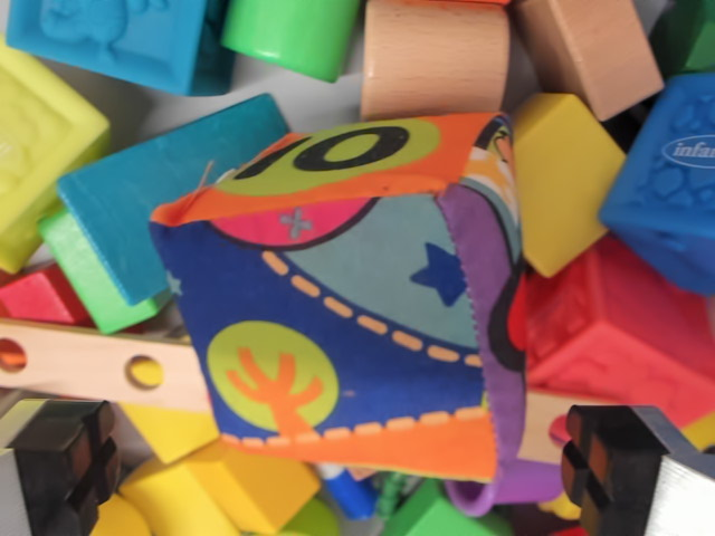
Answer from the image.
camera depth of point [230, 247] (m): 0.128
further back: the fabric cube at pixel [341, 297] or the red block at pixel [619, 328]: red block
point [13, 268] minus the wooden cylinder at pixel [435, 56] depth (m): 0.027
